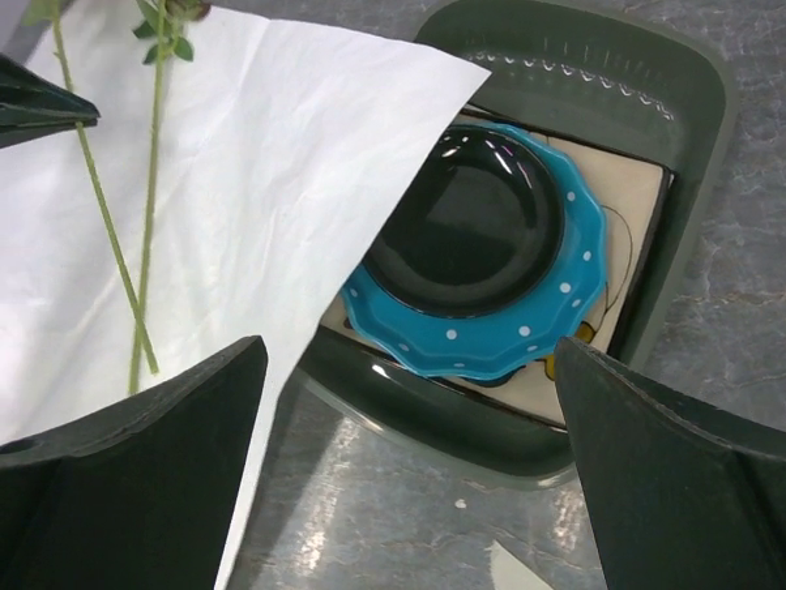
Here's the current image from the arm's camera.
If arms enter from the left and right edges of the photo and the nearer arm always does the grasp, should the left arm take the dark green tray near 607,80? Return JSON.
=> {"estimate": "no"}
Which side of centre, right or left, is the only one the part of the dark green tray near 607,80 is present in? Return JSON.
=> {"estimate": "right"}
